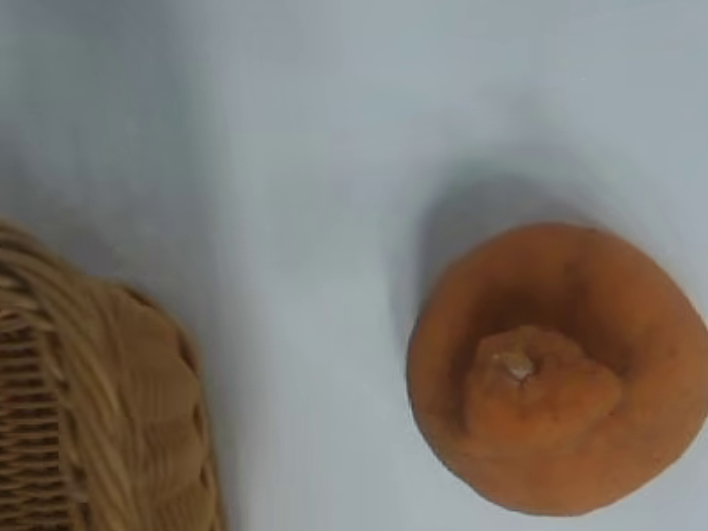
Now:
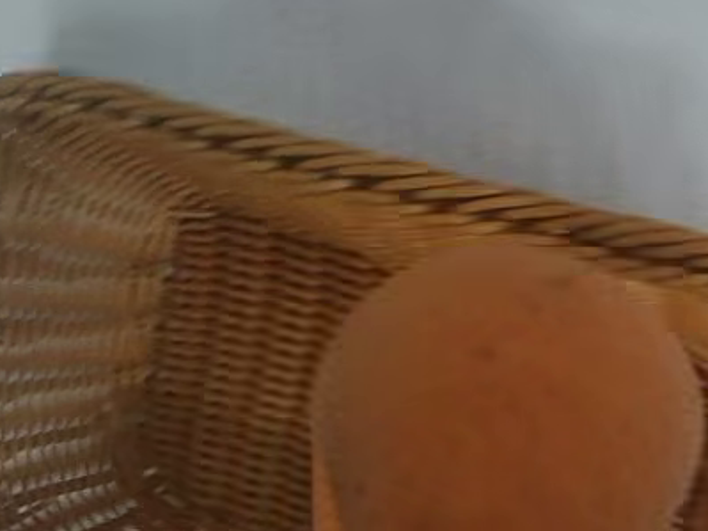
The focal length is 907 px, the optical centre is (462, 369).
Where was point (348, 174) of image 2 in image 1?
out of view
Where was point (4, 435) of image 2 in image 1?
out of view
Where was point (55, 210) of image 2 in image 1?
out of view
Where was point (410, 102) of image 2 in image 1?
out of view
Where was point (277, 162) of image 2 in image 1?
out of view
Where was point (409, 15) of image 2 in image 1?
out of view
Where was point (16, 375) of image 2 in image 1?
out of view
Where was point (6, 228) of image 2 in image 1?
out of view
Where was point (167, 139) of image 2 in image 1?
out of view
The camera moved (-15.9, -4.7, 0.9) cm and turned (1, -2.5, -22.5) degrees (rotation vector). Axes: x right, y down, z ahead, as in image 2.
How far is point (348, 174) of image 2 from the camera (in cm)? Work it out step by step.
In image 1: out of view, so can't triangulate
Depth by eye ≈ 25.1 cm
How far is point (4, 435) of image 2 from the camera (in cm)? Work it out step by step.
In image 1: out of view, so can't triangulate
Depth by eye ≈ 33.5 cm
